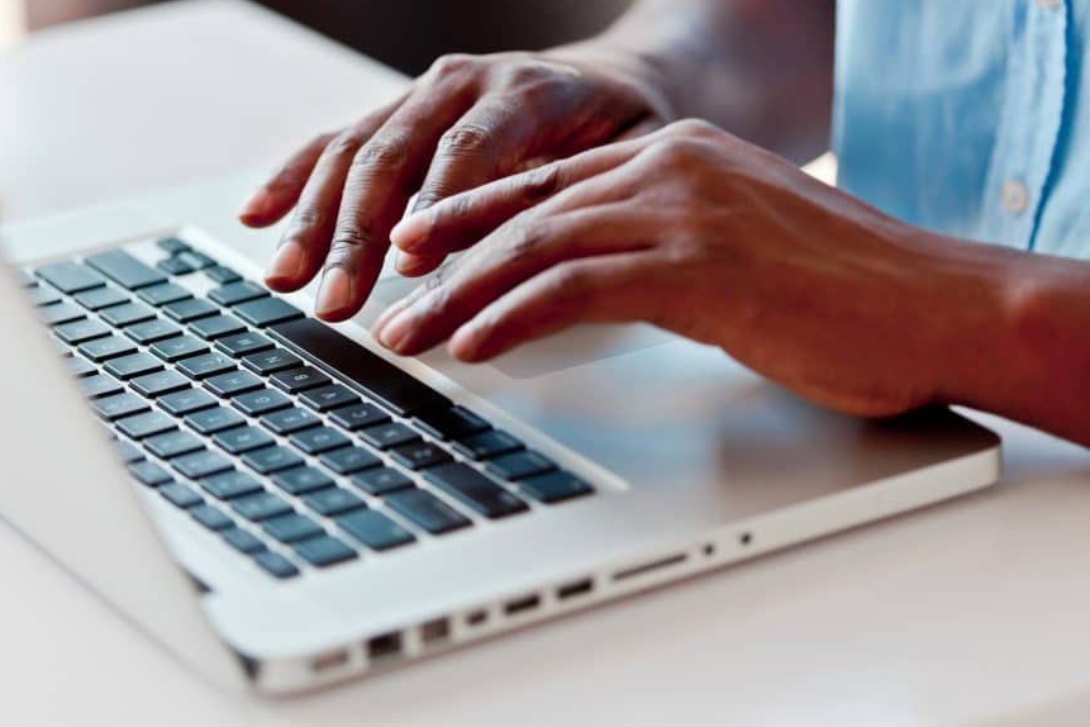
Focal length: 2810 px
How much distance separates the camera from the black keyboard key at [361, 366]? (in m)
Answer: 0.906
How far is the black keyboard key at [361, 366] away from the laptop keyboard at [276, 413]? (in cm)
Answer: 4.4
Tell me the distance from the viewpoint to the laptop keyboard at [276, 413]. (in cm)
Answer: 87.2
